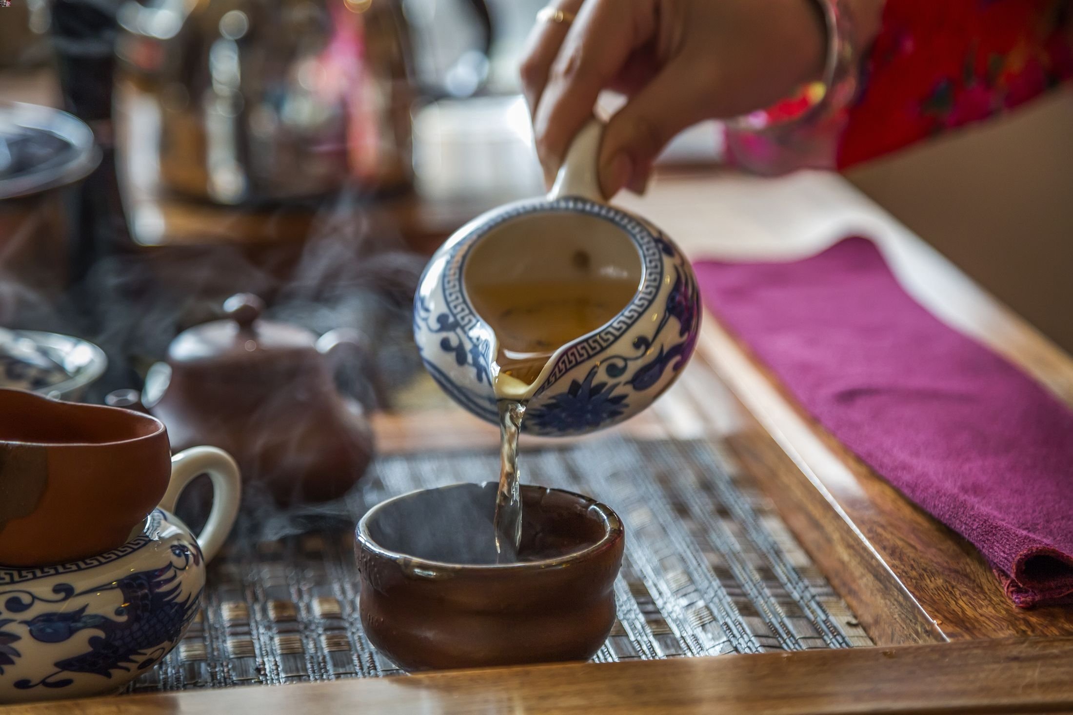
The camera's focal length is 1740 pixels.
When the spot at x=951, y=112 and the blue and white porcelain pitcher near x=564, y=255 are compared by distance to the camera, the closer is the blue and white porcelain pitcher near x=564, y=255.
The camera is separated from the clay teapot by 58.5 centimeters.
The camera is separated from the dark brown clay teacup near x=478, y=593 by 45.2 centimeters.
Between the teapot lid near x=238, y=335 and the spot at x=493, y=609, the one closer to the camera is the spot at x=493, y=609.
